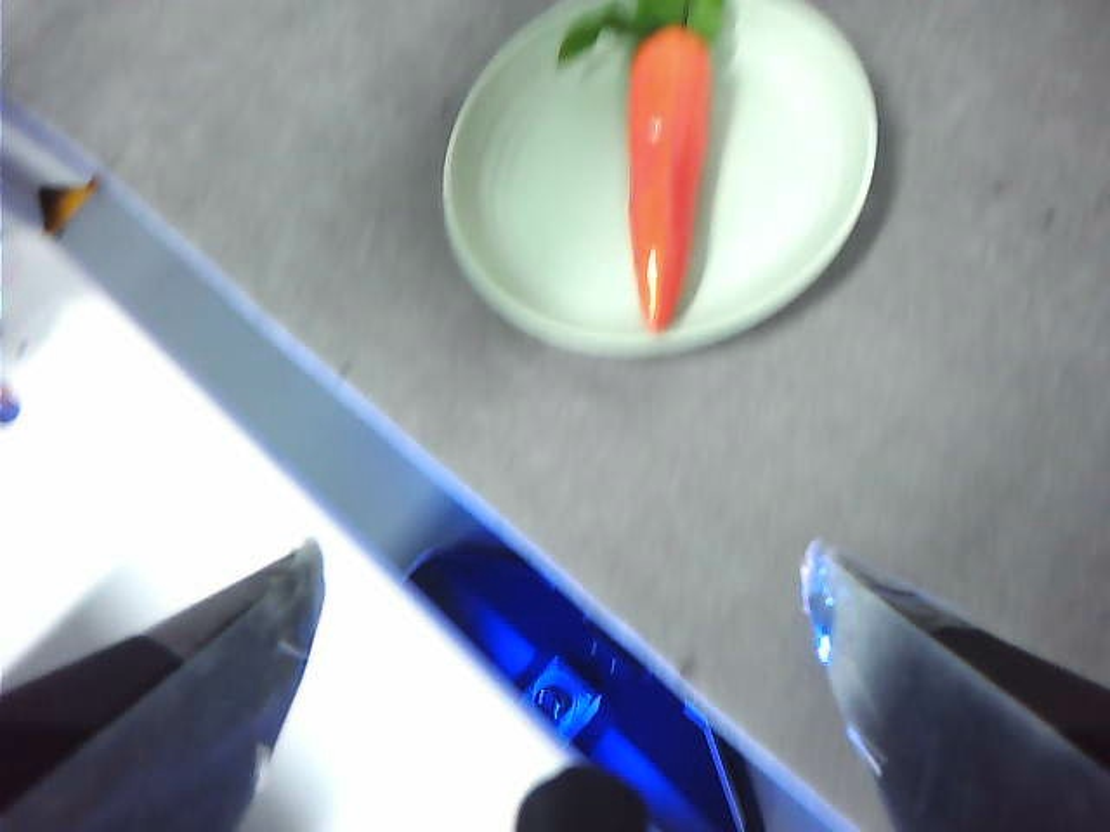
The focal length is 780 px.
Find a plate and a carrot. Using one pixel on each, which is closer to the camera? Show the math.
Plate: at (521, 193), depth: about 39.7 cm
Carrot: at (668, 163), depth: about 34.4 cm
Compare the depths: 34.4 < 39.7
Closer to the camera: carrot
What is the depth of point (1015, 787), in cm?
8.3
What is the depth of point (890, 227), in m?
0.348
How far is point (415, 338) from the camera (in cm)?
38.6
